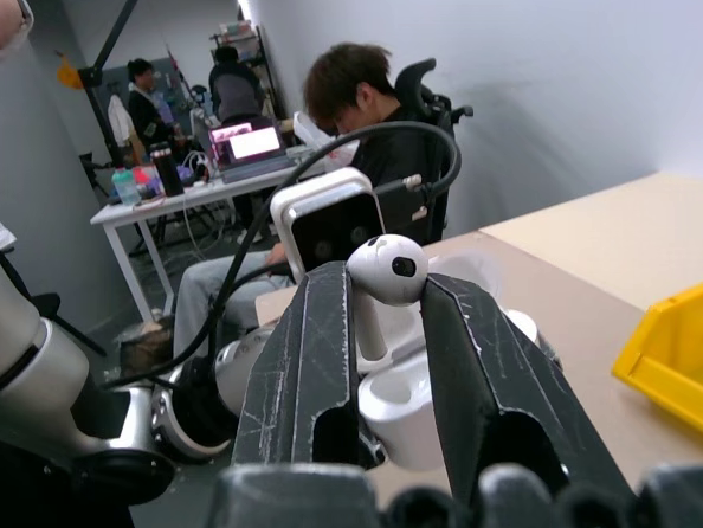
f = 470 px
nearer the camera? the surface at [679, 393] or the surface at [34, 424]
Answer: the surface at [34, 424]
is the camera less than 3 centimeters away from the surface at [315, 352]
Reply YES or NO.
Answer: NO
which one closer to camera, the surface at [444, 401] or the surface at [78, 367]?
Answer: the surface at [444, 401]
What depth would a depth sensor at the camera report for the surface at [379, 111] (centimetres)?
Answer: 116.1 centimeters
What depth does the camera see the surface at [354, 269] at (centimetres)?
Answer: 10.0 centimeters
Next, the distance between the surface at [354, 269] and the surface at [315, 352]. (in centimetres)
Answer: 3.6 centimeters
